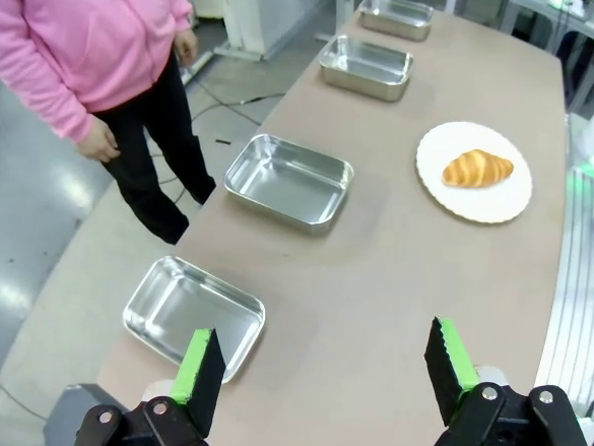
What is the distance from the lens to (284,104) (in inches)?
28.36

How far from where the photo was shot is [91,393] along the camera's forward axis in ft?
2.77

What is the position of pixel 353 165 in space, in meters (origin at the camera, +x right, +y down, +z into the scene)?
(0.100, -0.102, 0.638)

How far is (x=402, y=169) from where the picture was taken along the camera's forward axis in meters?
0.63

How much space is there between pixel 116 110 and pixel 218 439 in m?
0.82

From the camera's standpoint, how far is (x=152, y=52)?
2.607ft

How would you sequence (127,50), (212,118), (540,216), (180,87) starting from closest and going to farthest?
(540,216) < (127,50) < (180,87) < (212,118)

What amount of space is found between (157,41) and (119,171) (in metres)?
0.46

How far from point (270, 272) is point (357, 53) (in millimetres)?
533

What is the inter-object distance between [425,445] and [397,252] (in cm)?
28.8

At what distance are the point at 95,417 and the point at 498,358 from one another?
20.84 inches

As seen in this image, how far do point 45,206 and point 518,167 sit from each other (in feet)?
7.17

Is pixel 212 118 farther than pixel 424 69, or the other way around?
pixel 212 118

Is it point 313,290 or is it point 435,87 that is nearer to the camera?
point 313,290

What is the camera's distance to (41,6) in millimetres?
494

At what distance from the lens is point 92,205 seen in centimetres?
173.7

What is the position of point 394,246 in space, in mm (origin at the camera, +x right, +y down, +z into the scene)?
(151, 36, 555)

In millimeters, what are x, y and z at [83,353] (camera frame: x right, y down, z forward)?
(-947, 568, 1370)

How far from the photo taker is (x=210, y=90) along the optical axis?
207.3cm

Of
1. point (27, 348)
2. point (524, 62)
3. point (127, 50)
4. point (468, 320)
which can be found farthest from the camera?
point (27, 348)

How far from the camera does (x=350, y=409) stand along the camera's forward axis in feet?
1.44

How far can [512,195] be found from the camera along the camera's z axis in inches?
22.70

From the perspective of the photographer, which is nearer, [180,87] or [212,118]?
[180,87]
